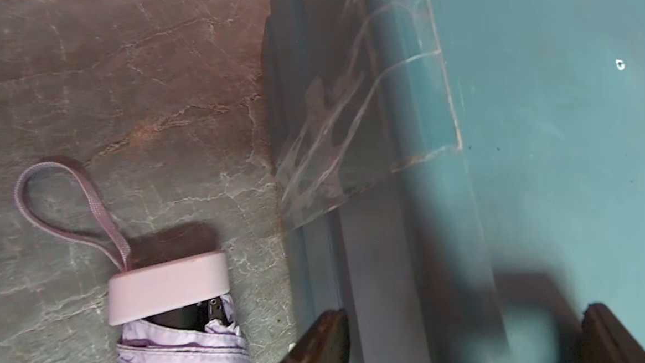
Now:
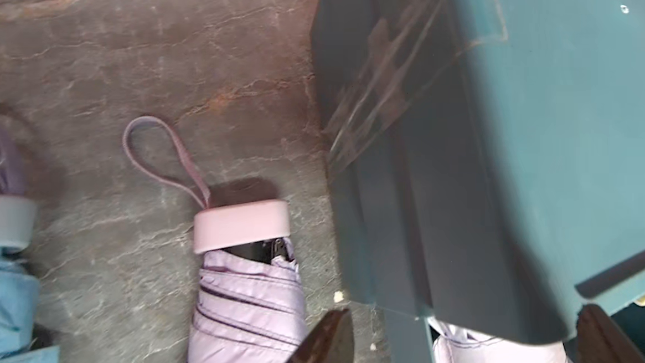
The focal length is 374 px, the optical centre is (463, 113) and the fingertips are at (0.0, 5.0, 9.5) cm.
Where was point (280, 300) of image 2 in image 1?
out of view
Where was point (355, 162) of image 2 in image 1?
[301, 227]
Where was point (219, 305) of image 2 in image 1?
out of view
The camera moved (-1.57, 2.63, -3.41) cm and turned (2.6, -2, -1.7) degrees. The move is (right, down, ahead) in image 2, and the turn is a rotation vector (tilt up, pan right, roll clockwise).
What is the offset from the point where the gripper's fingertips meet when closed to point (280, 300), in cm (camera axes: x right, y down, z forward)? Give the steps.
Same point in image 1: out of view, so can't triangulate
Depth ≈ 23.2 cm
Right of the camera ≈ -11.3 cm
Down from the camera ≈ 10.9 cm
Offset = (right, down, depth) − fingertips = (-11.3, 10.9, 23.2) − (0.0, 5.0, 9.5) = (-11.3, 5.9, 13.7) cm
Between the fingers? no
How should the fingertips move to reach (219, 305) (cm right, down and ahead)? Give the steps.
Same point in image 1: out of view, so can't triangulate
Depth ≈ 21.9 cm
Right of the camera ≈ -14.3 cm
Down from the camera ≈ 10.6 cm
Offset = (right, down, depth) − fingertips = (-14.3, 10.6, 21.9) − (0.0, 5.0, 9.5) = (-14.3, 5.6, 12.4) cm
Between the fingers? no
